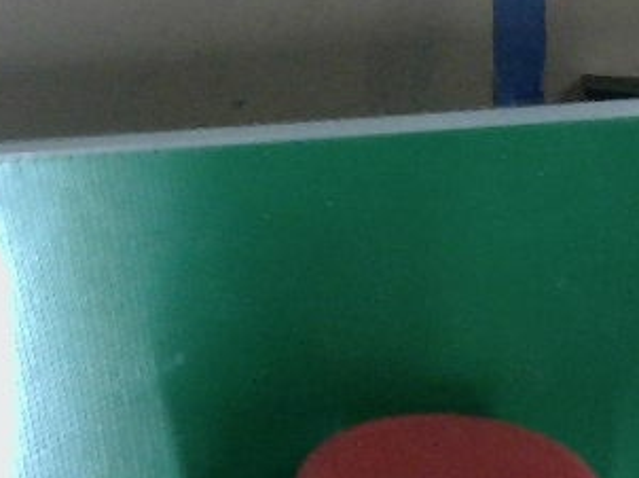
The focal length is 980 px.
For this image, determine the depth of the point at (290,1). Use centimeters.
~20.0cm
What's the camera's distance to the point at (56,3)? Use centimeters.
~20.2cm
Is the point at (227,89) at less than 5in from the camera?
no
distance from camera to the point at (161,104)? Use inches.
~8.0in
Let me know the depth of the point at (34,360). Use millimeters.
~140mm
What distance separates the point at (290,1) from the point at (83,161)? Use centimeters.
~8.0cm
